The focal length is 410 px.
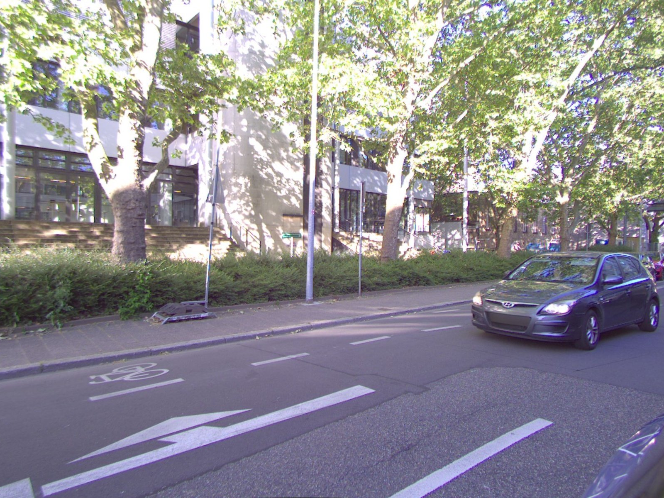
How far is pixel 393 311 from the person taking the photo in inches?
393

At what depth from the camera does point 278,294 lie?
10.2m

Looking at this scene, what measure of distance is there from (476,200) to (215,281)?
131ft

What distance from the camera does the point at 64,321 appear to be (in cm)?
680

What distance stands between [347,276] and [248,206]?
852 cm

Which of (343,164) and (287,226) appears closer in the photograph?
(287,226)

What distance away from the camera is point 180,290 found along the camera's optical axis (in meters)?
8.43

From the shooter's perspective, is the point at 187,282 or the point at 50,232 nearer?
the point at 187,282

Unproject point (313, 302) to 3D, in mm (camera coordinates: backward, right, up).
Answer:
(-10535, -479, -1307)

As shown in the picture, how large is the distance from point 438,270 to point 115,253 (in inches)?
444

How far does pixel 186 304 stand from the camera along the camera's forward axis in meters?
7.78

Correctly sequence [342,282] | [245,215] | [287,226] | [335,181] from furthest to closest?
1. [335,181]
2. [287,226]
3. [245,215]
4. [342,282]

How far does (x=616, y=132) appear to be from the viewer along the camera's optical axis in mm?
28787

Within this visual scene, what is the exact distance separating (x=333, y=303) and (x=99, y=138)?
21.4 ft

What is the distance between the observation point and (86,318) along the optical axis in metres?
7.05

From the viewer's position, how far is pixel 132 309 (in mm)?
7607

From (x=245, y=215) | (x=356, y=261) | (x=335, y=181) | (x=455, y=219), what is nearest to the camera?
(x=356, y=261)

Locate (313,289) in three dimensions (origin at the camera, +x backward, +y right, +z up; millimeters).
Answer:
(-10649, -485, -1013)

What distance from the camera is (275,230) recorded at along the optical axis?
65.1 feet

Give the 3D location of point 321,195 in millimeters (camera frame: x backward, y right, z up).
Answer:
(-21897, -597, 2749)

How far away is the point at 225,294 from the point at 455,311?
5492 millimetres

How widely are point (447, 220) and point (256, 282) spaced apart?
40.4m

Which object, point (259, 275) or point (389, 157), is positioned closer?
point (259, 275)
